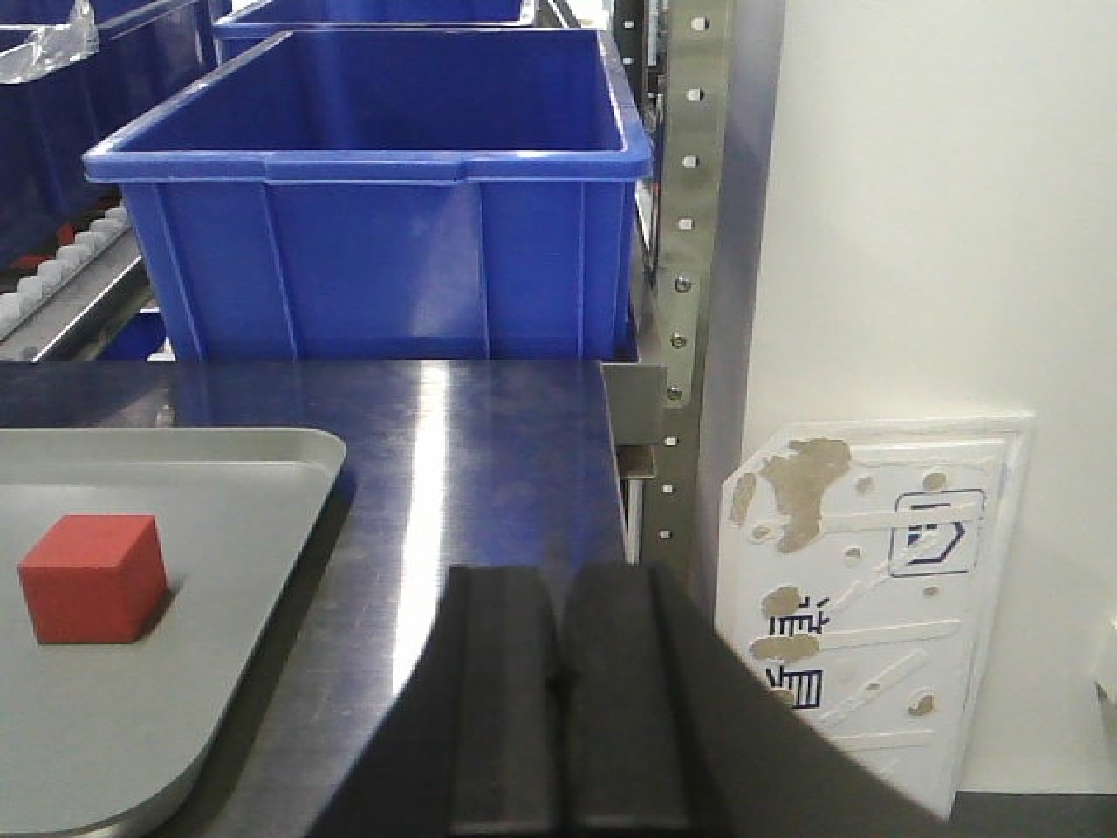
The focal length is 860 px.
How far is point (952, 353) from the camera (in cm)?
85.7
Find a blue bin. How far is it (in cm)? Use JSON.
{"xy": [370, 192], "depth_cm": 54.5}
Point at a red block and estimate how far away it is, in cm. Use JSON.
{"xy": [95, 575], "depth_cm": 32.0}
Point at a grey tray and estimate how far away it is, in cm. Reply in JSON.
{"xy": [107, 725], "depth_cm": 29.7}
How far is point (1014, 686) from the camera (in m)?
1.054
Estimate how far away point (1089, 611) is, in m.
1.015
